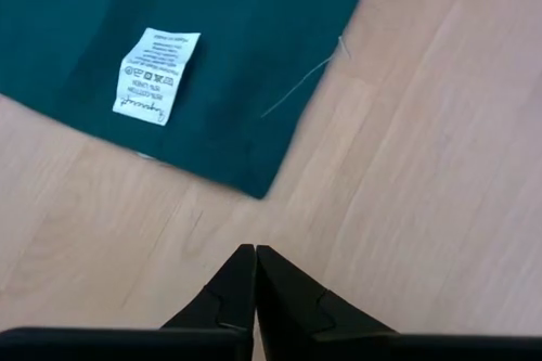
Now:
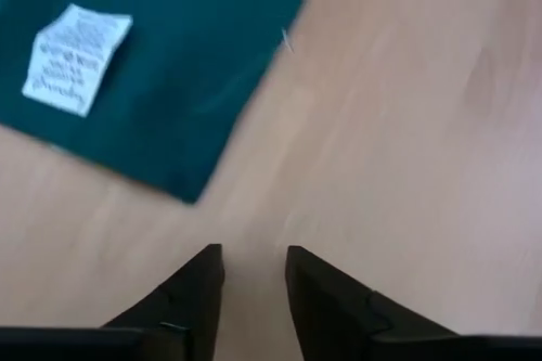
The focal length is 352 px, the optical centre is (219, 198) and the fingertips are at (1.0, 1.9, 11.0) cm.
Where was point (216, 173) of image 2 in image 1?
[282, 170]
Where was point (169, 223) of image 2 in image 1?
[241, 218]
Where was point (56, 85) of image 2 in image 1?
[140, 101]
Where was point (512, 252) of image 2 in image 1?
out of view
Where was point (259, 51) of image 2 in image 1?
[317, 56]
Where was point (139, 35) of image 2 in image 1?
[208, 47]
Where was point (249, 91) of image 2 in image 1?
[309, 95]
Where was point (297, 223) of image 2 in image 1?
[356, 216]
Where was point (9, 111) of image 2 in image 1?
[102, 126]
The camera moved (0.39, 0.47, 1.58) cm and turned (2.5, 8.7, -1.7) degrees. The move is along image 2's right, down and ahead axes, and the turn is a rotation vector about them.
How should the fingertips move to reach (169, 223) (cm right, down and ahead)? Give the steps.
In image 1: (241, 218)
Lens distortion: small
Corrected for the turn = (241, 218) rotated by (-2.5, -8.7, 1.7) degrees = (187, 233)
Parallax in x = 187 - 169 = 18 px
Pixels from centre = 187 - 219 = -32 px
Depth = (focal length * move right - pixels from centre * move ahead) / parallax = (352 * 0.39 - (-32) * 1.58) / 18 = (137.28 - (-50.56)) / 18 = 187.84 / 18 = 10.4 cm
Right of the camera = (x - centre x) * depth / focal length = (169 - 219) * 10.4 / 352 = -1.5 cm
Down from the camera = (y - centre y) * depth / focal length = (223 - 198) * 10.4 / 352 = 0.7 cm
Offset = (right, down, depth) - fingertips = (-1.5, 0.7, 10.4) - (1.0, 1.9, 11.0) = (-2.5, -1.2, -0.6) cm
Between the fingers? maybe
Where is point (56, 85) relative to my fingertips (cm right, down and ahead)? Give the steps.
In image 1: (140, 101)
Lens distortion: small
Corrected for the turn = (140, 101) rotated by (-2.5, -8.7, 1.7) degrees = (86, 110)
Parallax in x = 86 - 56 = 30 px
Pixels from centre = 86 - 219 = -133 px
Depth = (focal length * move right - pixels from centre * move ahead) / parallax = (352 * 0.39 - (-133) * 1.58) / 30 = (137.28 - (-210.14)) / 30 = 347.42 / 30 = 11.6 cm
Right of the camera = (x - centre x) * depth / focal length = (56 - 219) * 11.6 / 352 = -5.4 cm
Down from the camera = (y - centre y) * depth / focal length = (85 - 198) * 11.6 / 352 = -3.7 cm
Offset = (right, down, depth) - fingertips = (-5.4, -3.7, 11.6) - (1.0, 1.9, 11.0) = (-6.4, -5.6, 0.6) cm
Between the fingers? no
